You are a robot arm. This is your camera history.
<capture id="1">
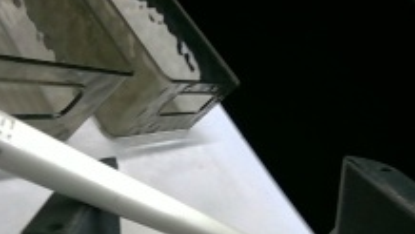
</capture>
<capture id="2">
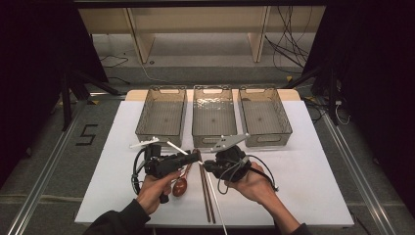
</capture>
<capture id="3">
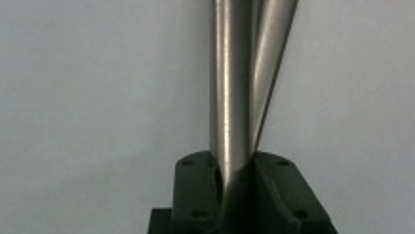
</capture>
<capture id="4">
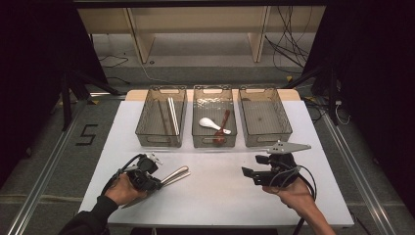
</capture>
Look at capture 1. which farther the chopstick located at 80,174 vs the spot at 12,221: The spot at 12,221
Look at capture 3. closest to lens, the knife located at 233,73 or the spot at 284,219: The spot at 284,219
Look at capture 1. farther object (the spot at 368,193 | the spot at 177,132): The spot at 177,132
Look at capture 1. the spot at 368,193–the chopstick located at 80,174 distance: 2.2 inches
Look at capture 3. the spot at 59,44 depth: 4.7 inches
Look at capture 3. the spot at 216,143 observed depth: 3.8 inches
